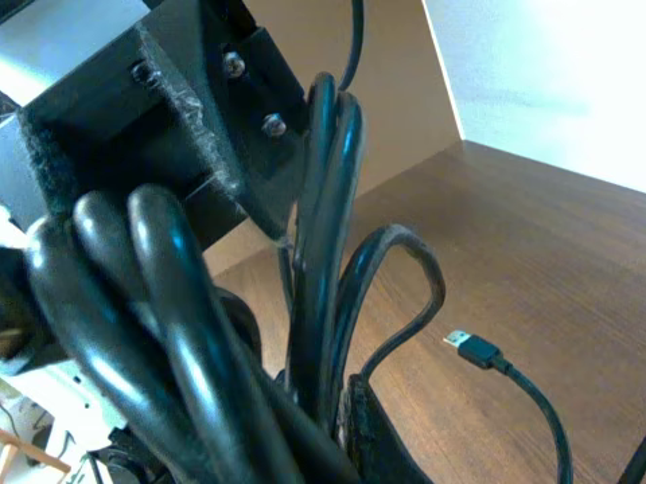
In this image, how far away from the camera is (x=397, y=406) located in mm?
535

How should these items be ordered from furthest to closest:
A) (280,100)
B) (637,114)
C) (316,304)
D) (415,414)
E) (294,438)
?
1. (637,114)
2. (415,414)
3. (280,100)
4. (316,304)
5. (294,438)

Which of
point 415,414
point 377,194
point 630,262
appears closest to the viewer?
point 415,414

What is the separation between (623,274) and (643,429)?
0.731 ft

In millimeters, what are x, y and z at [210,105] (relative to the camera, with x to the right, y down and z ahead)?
(-24, -30, 96)

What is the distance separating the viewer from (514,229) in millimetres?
724

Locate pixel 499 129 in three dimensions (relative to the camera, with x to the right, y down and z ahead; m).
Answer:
(0.386, -0.245, 0.938)

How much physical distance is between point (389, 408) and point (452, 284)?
230mm

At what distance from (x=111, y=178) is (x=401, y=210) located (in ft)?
2.758

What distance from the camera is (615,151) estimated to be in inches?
26.63

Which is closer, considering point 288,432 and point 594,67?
point 288,432

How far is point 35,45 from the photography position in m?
0.126

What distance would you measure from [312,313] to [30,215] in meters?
0.069

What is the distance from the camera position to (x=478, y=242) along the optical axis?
737 millimetres

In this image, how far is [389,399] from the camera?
54.9cm

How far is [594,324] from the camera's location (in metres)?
0.514

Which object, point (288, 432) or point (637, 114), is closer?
point (288, 432)

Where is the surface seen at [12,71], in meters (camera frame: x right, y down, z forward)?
(-0.090, -0.049, 0.127)

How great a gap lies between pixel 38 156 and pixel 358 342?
586 mm

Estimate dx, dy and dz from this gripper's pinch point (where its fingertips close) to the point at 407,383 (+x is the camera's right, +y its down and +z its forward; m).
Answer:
(0.106, 0.148, 0.463)

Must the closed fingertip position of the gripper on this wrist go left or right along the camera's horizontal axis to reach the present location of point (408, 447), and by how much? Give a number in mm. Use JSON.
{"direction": "right", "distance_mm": 94}

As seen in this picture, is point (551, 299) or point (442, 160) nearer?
point (551, 299)

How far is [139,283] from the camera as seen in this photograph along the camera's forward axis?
3.12 inches

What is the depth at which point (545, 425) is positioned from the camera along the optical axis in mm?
442

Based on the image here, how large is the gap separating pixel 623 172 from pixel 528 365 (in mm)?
393

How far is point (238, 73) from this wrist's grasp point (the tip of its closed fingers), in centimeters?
9.9

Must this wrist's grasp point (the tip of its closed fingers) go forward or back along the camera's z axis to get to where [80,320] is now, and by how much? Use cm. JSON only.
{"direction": "back", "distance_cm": 2.0}
